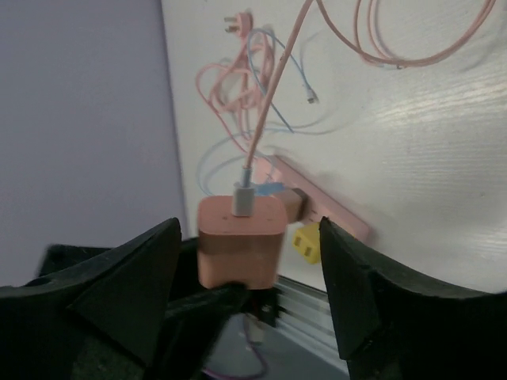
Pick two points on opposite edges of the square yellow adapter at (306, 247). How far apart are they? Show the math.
Real size ≈ 3.9 cm
Endpoints: (305, 225), (307, 260)
Apparent size = √((307 - 305)² + (260 - 225)²) = 35 px
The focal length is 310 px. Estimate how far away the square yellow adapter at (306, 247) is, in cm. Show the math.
Depth = focal length · real size / apparent size = 310 · 3.9 / 35 = 34.5 cm
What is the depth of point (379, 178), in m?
0.34
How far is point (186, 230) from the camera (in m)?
0.85
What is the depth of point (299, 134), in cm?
43.3
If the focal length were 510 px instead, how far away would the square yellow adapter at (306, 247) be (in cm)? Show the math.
Depth = focal length · real size / apparent size = 510 · 3.9 / 35 = 56.8 cm
